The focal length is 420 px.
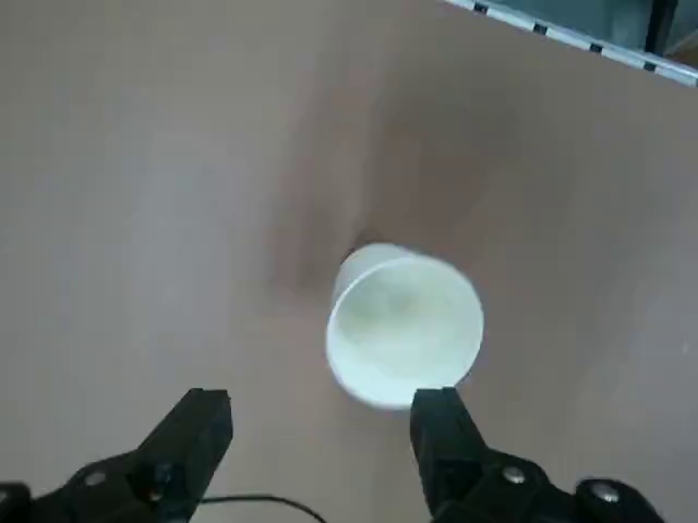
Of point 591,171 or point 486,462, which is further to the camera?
point 591,171

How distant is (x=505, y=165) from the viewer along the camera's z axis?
0.900 ft

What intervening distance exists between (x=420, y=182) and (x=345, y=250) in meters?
0.065

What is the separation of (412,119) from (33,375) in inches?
11.61

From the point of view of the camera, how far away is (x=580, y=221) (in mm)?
290

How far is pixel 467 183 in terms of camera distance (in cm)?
27.4

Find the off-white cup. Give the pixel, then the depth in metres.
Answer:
(404, 324), 0.278 metres

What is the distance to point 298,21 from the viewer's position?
0.240 metres

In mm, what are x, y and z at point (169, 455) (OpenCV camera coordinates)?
(-42, 44, 96)

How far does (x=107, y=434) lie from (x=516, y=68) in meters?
0.363

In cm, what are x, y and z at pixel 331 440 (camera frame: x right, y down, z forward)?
(-1.6, 12.9, 31.1)

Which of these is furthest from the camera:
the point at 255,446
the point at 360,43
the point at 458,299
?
the point at 255,446

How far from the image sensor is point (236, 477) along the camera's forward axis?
1.014ft

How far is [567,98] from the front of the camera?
268 millimetres

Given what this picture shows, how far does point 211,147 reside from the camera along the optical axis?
0.825 ft

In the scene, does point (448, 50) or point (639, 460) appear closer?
point (448, 50)

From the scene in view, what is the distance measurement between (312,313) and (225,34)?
0.578ft

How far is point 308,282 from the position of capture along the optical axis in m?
0.279
